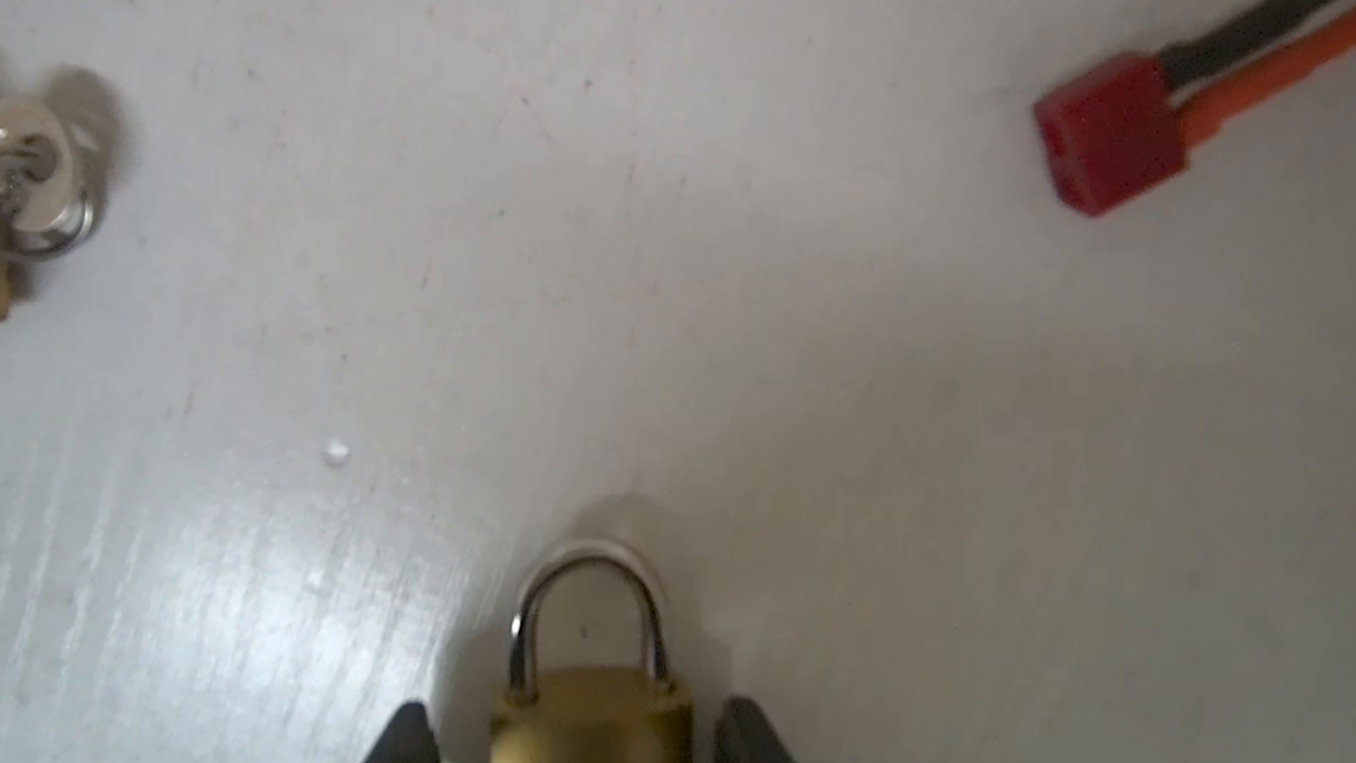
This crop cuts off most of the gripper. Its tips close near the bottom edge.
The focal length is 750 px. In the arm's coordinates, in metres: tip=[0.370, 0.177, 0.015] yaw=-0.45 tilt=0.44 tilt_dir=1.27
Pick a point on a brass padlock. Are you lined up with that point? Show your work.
Brass padlock: pixel (593, 727)
Going straight down, the gripper lands at: (571, 744)
Gap right in the image ~ 0.002 m
Gap up in the image ~ 0.004 m
Image right, in the arm's axes = (cos(yaw), sin(yaw)) = (cos(-0.45), sin(-0.45)) = (0.900, -0.435)
Image up, in the arm's axes = (-sin(yaw), cos(yaw)) = (0.435, 0.900)
Move = gap right * image right + gap up * image up = 0.002 * (0.900, -0.435) + 0.004 * (0.435, 0.900) = (0.004, 0.003) m
New position = tip + move = (0.370, 0.177) + (0.004, 0.003) = (0.374, 0.180) m
Distance to move = sqrt(0.004**2 + 0.003**2) = 0.005 m
Lined up (within 0.02 m)? 0.005 < 0.02, so yes
